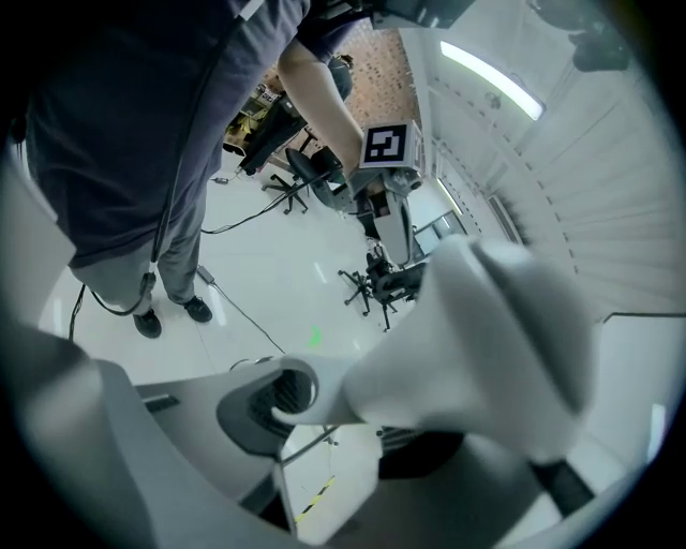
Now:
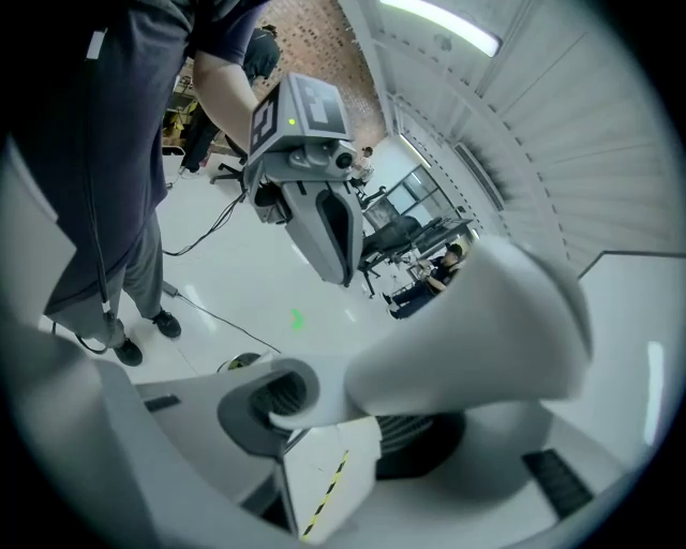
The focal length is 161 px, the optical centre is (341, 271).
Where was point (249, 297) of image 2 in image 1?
[277, 304]
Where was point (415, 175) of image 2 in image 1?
[445, 219]
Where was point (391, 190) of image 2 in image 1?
[420, 230]
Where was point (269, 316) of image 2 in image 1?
[292, 327]
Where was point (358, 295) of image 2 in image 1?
[373, 326]
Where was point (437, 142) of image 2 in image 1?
[472, 191]
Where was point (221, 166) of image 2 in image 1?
[273, 177]
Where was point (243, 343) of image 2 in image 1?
[264, 347]
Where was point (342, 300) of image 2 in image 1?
[358, 327]
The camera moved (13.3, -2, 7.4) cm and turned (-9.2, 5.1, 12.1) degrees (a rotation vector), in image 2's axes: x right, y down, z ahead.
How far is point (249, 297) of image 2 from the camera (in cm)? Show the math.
Match in image 1: (277, 304)
Lens distortion: too large to triangulate
Depth by eye ≈ 111.0 cm
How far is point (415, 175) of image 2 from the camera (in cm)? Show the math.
Match in image 1: (445, 219)
Lens distortion: too large to triangulate
Depth by eye ≈ 394.3 cm
